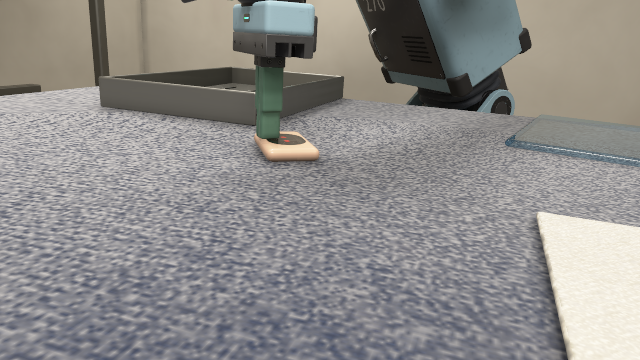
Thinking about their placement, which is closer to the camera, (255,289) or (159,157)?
(255,289)

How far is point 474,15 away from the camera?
3.541 ft

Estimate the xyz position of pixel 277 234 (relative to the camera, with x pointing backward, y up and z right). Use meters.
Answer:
(-0.294, -0.034, -0.026)

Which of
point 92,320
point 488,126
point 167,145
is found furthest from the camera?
point 488,126

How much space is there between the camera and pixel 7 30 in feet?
5.842

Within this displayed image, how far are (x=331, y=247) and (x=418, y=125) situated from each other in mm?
464

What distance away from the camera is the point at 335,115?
2.468ft

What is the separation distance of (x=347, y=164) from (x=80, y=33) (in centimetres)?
205.8

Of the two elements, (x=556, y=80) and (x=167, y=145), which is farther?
(x=556, y=80)

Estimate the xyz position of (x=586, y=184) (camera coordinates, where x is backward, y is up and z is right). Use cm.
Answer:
(-44.4, -0.4, 25.1)

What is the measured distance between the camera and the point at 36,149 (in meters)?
0.455

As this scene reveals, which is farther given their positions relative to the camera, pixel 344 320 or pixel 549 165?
pixel 549 165

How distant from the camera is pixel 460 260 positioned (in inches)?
10.76

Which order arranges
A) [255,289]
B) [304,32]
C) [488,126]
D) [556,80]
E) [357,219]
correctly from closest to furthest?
1. [255,289]
2. [357,219]
3. [304,32]
4. [488,126]
5. [556,80]

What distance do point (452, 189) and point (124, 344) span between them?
0.974 ft

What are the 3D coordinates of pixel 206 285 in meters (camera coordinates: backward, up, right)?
(-0.231, -0.052, -0.056)

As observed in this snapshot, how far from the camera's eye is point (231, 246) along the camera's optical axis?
0.900ft

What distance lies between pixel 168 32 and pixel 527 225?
239.0cm

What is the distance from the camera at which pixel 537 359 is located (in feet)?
0.624

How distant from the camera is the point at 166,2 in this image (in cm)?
235.8

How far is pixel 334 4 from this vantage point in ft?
6.813

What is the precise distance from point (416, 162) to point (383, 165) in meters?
0.042

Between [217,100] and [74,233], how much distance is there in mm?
382
